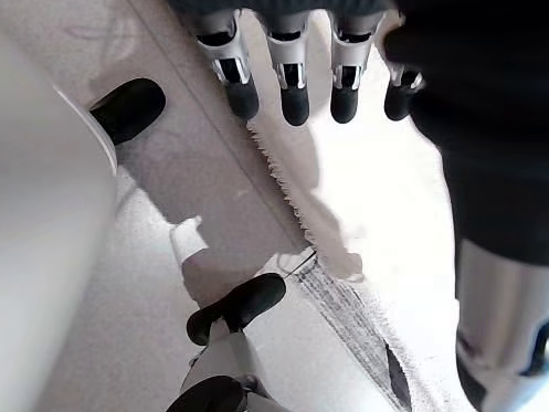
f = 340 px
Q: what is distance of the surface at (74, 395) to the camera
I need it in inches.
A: 26.3 in, roughly.
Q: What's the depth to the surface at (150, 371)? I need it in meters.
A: It's roughly 0.663 m from the lens.
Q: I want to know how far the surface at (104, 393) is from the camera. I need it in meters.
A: It's roughly 0.667 m from the lens.
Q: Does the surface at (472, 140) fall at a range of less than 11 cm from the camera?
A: yes
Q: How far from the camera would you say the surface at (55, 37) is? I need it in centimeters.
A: 61.1 cm.
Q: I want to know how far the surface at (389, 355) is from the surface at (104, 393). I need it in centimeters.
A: I get 53.5 cm.
